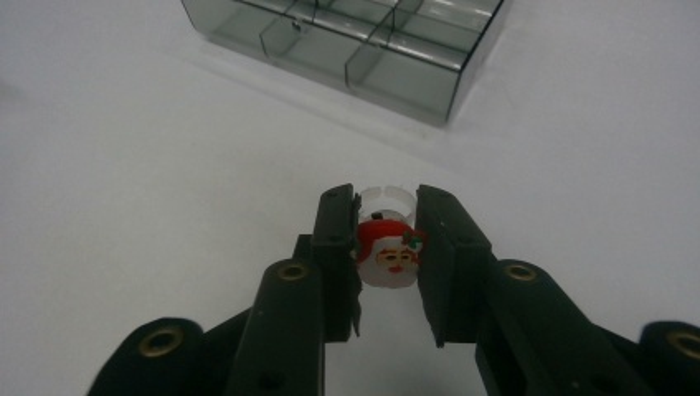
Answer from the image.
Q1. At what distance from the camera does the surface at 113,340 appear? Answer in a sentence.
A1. Its depth is about 152 millimeters.

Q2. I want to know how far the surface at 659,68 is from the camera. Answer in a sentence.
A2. The surface at 659,68 sits about 227 millimeters away.

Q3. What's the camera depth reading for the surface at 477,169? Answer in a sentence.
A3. That's 192 millimeters.

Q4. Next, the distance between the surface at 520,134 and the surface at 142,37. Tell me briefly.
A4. About 263 millimeters apart.

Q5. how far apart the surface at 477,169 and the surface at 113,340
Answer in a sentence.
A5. They're about 190 millimeters apart.

